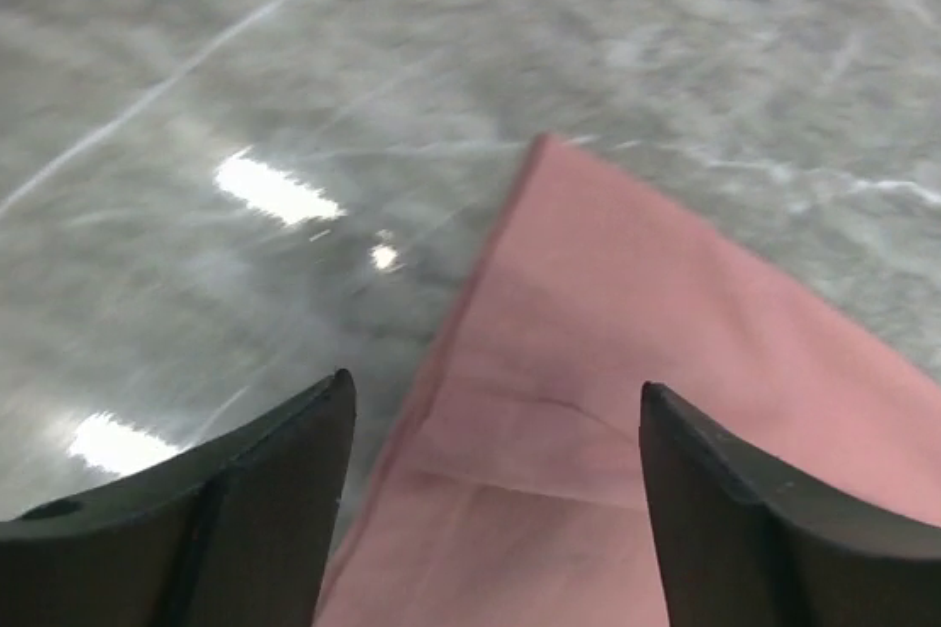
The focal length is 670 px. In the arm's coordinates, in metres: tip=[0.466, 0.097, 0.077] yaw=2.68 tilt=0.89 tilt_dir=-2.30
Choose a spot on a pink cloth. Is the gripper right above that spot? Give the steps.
Pink cloth: at (493, 587)
Going straight down, the gripper lands at: (445, 366)
Error right in the image ≈ 0.017 m
Error up in the image ≈ -0.073 m
Image right, in the arm's axes = (cos(yaw), sin(yaw)) = (cos(2.68), sin(2.68)) = (-0.895, 0.445)
Image up, in the arm's axes = (-sin(yaw), cos(yaw)) = (-0.445, -0.895)
Move = error right × image right + error up × image up = 0.017 × (-0.895, 0.445) + (-0.073) × (-0.445, -0.895) = (0.017, 0.073) m
New position = tip + move = (0.466, 0.097) + (0.017, 0.073) = (0.483, 0.170) m
Distance to move = √(0.017² + 0.073²) = 0.075 m
Lined up (within 0.02 m)? 0.075 ≥ 0.02, so no
